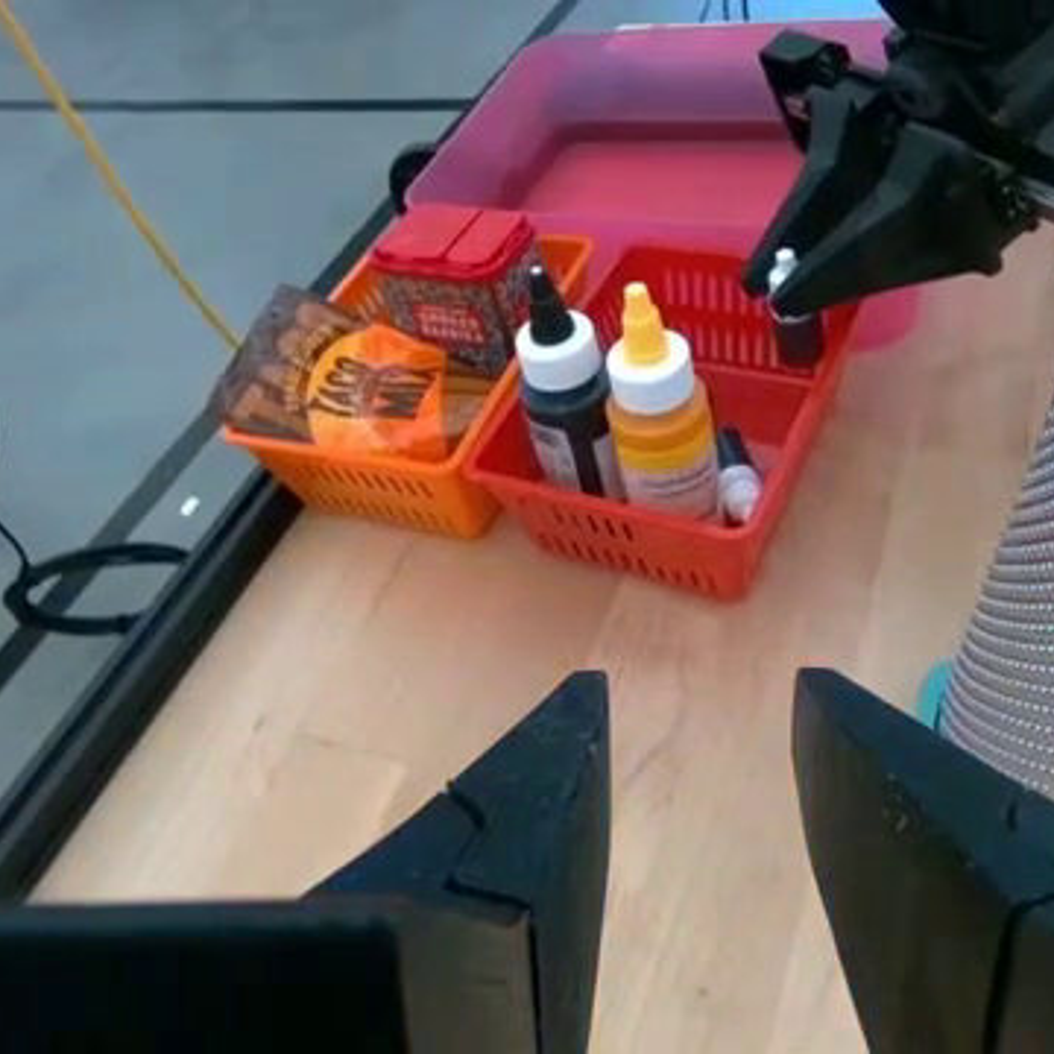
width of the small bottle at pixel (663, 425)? 3.2 cm.
